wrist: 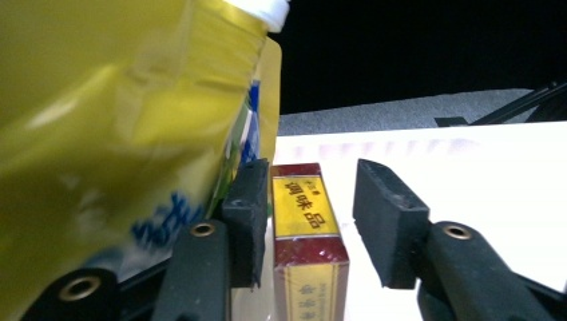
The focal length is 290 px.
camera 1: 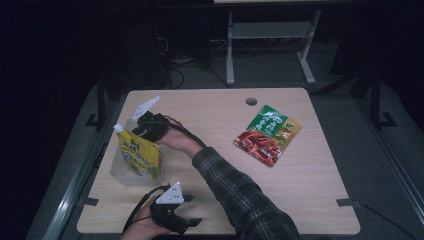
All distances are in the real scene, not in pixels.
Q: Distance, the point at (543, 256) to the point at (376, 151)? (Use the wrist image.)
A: about 17.8 centimeters
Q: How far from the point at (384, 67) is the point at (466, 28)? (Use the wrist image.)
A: about 22.9 centimeters
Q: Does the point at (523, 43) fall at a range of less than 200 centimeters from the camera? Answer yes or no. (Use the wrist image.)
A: yes
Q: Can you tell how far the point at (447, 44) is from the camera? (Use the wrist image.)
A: about 82.4 centimeters
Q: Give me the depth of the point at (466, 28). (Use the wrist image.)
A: about 79.0 centimeters
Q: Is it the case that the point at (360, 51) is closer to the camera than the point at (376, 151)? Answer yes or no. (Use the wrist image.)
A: no
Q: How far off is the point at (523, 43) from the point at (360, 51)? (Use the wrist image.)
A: about 49.7 centimeters
